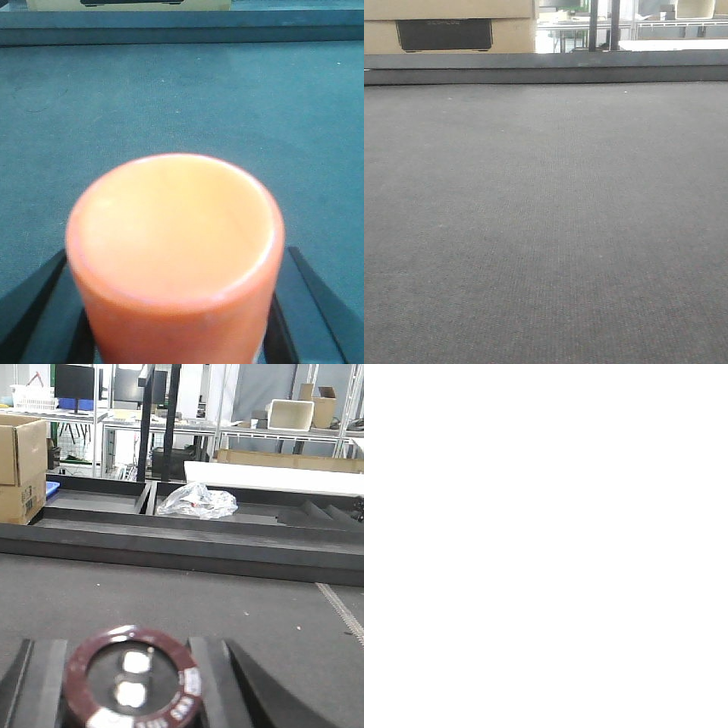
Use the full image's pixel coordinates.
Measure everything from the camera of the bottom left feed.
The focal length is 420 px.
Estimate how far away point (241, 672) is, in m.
0.095
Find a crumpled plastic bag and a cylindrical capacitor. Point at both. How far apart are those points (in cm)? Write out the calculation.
Crumpled plastic bag: pixel (199, 500), depth ~ 167.4 cm
Cylindrical capacitor: pixel (132, 696), depth ~ 8.7 cm
Difference in the image plane ~ 38.3 cm
Depth difference = 167.4 - 8.7 = 158.7 cm
Total distance = sqrt(difference in the image plane**2 + depth difference**2) = sqrt(38.3**2 + 158.7**2) = 163.3 cm
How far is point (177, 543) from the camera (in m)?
0.953
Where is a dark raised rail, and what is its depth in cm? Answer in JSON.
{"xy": [127, 538], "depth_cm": 96.5}
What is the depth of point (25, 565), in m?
0.965
